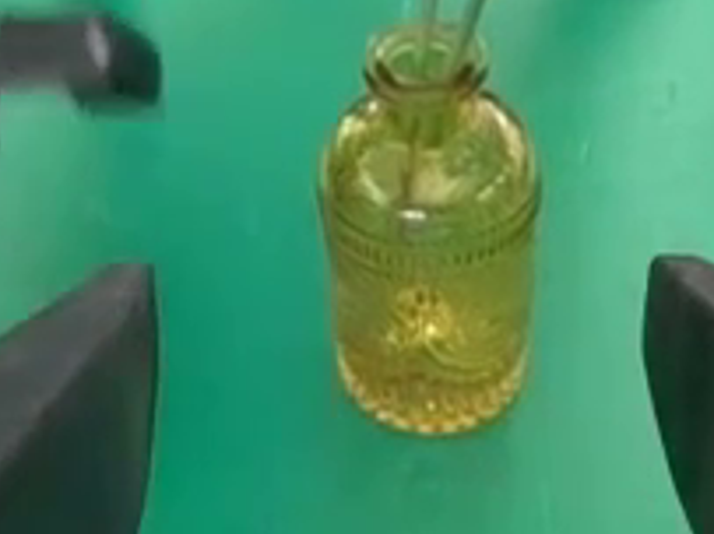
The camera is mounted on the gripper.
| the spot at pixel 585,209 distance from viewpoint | 440 mm |
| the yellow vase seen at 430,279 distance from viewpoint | 324 mm |
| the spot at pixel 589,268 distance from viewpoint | 420 mm |
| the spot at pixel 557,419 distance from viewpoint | 375 mm |
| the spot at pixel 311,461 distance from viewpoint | 369 mm |
